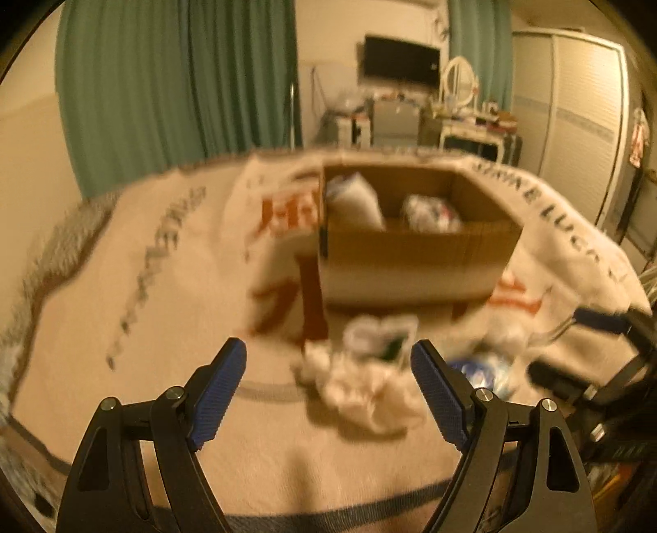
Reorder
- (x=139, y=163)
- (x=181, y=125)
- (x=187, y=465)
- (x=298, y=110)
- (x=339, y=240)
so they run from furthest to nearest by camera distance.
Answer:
(x=298, y=110)
(x=181, y=125)
(x=139, y=163)
(x=339, y=240)
(x=187, y=465)

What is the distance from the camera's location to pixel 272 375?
0.707 ft

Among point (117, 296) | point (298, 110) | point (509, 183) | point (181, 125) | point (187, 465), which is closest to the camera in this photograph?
point (187, 465)

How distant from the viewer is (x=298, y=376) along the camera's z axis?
21.9cm

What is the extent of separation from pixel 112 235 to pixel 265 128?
6.655 ft

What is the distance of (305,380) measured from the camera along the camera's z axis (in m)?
0.21

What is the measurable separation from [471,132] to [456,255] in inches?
86.80

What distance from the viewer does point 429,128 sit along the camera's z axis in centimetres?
182.4

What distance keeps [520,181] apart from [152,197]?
83.7 cm

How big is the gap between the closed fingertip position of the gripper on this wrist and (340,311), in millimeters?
146

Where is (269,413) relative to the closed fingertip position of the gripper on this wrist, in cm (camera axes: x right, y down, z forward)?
(-4.5, 7.9, 5.3)

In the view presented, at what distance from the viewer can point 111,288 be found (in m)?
0.27

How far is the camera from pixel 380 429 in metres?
0.17

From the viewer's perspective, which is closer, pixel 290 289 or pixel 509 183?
pixel 290 289

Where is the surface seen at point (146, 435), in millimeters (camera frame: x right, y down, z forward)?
(-57, 51, 54)

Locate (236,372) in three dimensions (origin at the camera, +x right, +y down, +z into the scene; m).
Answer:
(-0.038, 0.041, 0.098)

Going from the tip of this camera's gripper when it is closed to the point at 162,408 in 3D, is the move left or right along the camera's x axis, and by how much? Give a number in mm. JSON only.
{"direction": "left", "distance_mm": 51}

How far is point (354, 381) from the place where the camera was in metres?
0.18

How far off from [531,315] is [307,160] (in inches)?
23.41

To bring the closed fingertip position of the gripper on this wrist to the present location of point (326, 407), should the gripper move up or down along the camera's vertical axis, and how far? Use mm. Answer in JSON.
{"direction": "down", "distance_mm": 77}

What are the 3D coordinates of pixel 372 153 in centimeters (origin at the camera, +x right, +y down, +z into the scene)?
(13.5, -35.1, 65.9)

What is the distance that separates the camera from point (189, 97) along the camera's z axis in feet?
4.95

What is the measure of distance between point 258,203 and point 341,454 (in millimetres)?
433

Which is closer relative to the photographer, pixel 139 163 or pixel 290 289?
pixel 290 289

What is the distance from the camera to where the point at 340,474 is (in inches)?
5.83

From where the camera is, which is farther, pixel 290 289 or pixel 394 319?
pixel 290 289

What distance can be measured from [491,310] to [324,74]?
2237mm
